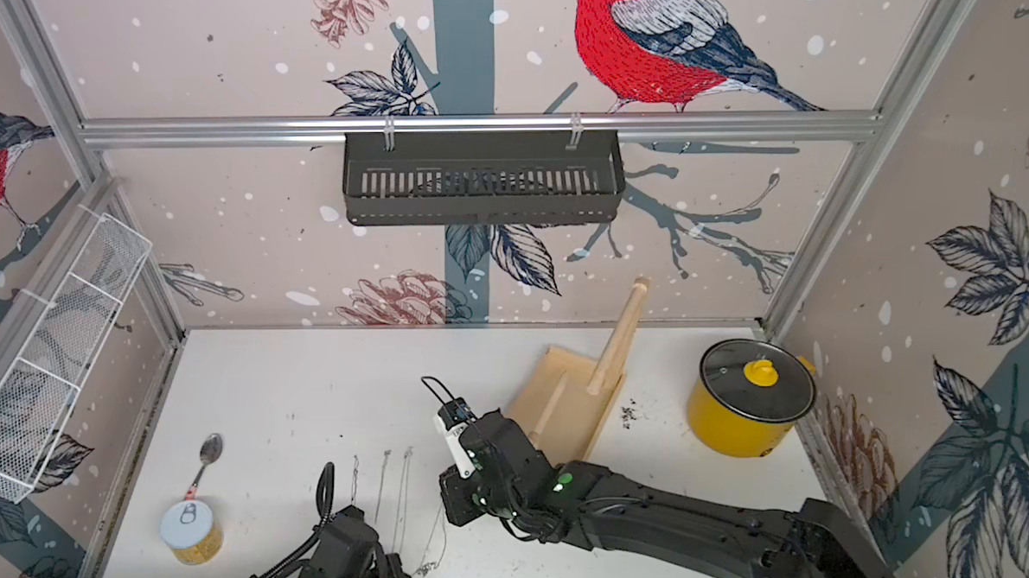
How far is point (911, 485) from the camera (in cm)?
89.0
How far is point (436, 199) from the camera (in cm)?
107.0
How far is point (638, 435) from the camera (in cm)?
107.1
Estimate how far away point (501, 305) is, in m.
1.241
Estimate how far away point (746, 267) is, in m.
1.176
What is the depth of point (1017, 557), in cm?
72.1
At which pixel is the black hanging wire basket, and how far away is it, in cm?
(445, 177), 106.9 cm
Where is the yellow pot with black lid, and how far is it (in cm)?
(749, 394), 97.1 cm
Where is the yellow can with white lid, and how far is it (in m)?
(188, 528), 0.907 m
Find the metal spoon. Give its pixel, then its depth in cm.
(211, 447), 103.5 cm
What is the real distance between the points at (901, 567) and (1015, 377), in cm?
37.0
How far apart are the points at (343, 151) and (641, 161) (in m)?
0.478
